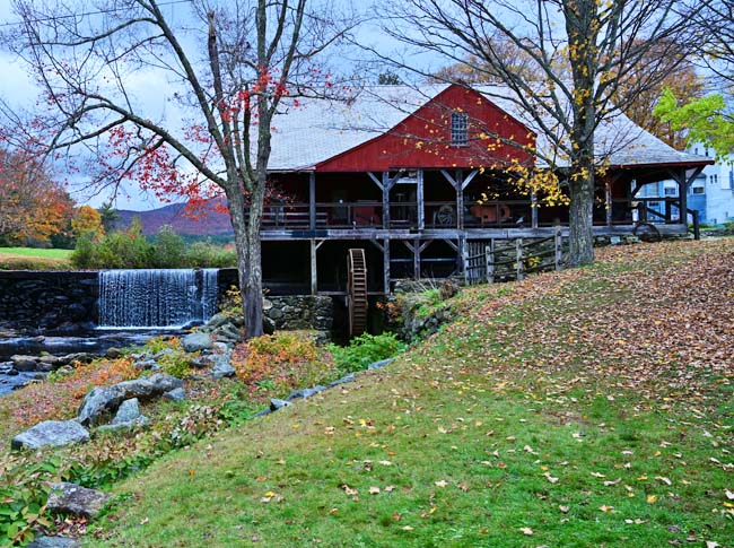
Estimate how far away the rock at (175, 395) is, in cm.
956.2
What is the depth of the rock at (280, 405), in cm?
804.7
